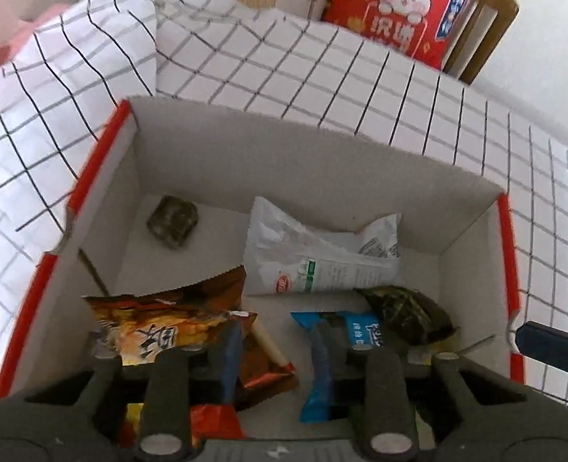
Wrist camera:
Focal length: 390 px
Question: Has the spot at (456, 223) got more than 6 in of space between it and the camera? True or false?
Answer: true

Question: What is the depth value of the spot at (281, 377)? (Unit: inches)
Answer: 9.6

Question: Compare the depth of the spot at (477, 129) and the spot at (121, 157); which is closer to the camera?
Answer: spot at (121, 157)

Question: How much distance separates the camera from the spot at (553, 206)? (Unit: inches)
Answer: 15.9

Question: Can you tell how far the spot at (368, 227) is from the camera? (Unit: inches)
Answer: 12.3

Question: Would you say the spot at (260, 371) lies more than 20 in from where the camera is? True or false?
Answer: false

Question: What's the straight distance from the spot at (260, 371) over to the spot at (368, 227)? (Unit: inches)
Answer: 5.6

